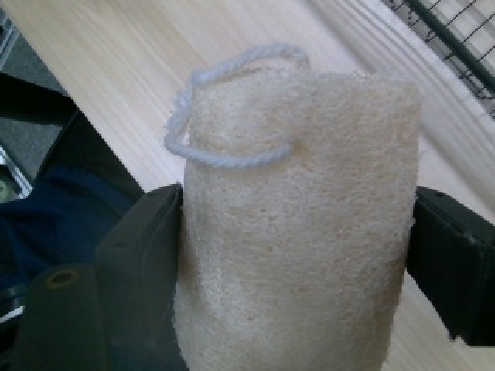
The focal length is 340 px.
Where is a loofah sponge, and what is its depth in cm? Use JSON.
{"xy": [299, 221], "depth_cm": 7.2}
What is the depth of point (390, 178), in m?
0.074
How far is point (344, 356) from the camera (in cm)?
8.1
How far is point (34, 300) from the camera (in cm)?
5.8
